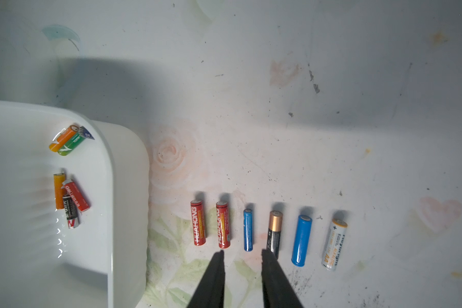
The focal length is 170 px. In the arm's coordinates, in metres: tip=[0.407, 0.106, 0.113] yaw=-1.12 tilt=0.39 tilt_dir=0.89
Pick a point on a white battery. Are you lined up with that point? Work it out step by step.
White battery: pixel (338, 227)
Spot straight below the gripper: (253, 196)
Error right in the image: about 0.084 m
Error up in the image: about -0.019 m
Image right, in the arm's axes = (cos(yaw), sin(yaw)) = (cos(-1.12), sin(-1.12)) = (0.436, -0.900)
Image up, in the arm's axes = (-sin(yaw), cos(yaw)) = (0.900, 0.436)
Move = error right * image right + error up * image up = 0.084 * (0.436, -0.900) + (-0.019) * (0.900, 0.436) = (0.020, -0.084) m
Target = tip + move = (0.407, 0.106) + (0.020, -0.084) = (0.427, 0.022) m
Length of the move = sqrt(0.020^2 + (-0.084)^2) = 0.086 m
Lined up (within 0.02 m)? 0.086 >= 0.02, so no
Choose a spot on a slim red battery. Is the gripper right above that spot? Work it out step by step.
Slim red battery: pixel (69, 185)
Spot straight below the gripper: (253, 196)
Error right in the image: about -0.234 m
Error up in the image: about 0.002 m
Image right, in the arm's axes = (cos(yaw), sin(yaw)) = (cos(-1.12), sin(-1.12)) = (0.436, -0.900)
Image up, in the arm's axes = (-sin(yaw), cos(yaw)) = (0.900, 0.436)
Move = error right * image right + error up * image up = -0.234 * (0.436, -0.900) + 0.002 * (0.900, 0.436) = (-0.100, 0.211) m
Target = tip + move = (0.407, 0.106) + (-0.100, 0.211) = (0.307, 0.317) m
Length of the move = sqrt((-0.100)^2 + 0.211^2) = 0.233 m
Lined up (within 0.02 m)? 0.233 >= 0.02, so no
